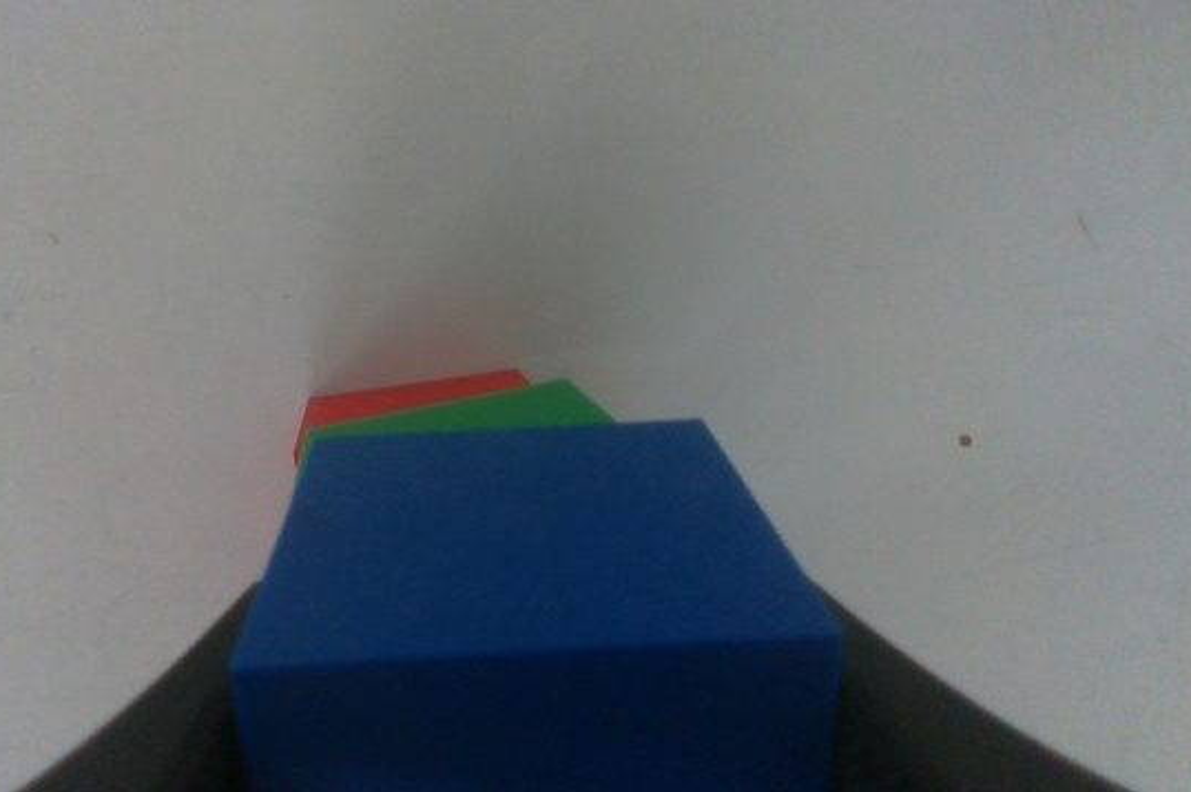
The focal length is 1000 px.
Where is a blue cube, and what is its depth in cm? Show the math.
Position in the image: (541, 627)
Edges: (253, 608), (824, 608)
Size in pixels = 824 - 253 = 571 px
True size: about 6.0 cm
Depth = focal length * true size / size in pixels = 1000 * 6.0 / 571 = 10.5 cm
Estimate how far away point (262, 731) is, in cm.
9.5
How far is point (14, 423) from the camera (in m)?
0.225
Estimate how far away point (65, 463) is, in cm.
22.8
